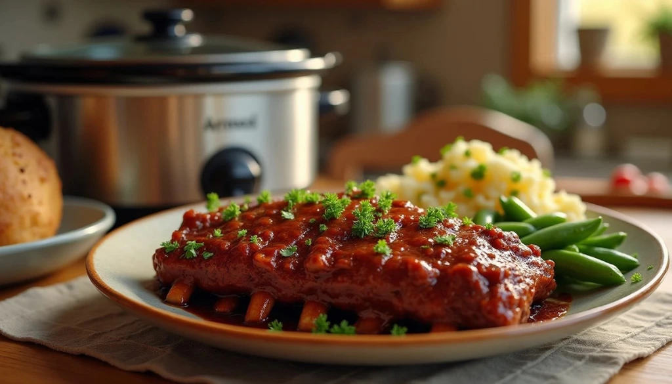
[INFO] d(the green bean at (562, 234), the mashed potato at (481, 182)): 115 millimetres.
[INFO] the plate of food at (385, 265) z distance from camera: 559 millimetres.
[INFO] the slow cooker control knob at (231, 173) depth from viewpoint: 842 millimetres.
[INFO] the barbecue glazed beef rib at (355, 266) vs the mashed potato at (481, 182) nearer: The barbecue glazed beef rib.
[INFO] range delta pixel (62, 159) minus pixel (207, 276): 232 millimetres.
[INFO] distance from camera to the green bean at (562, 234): 658 millimetres.
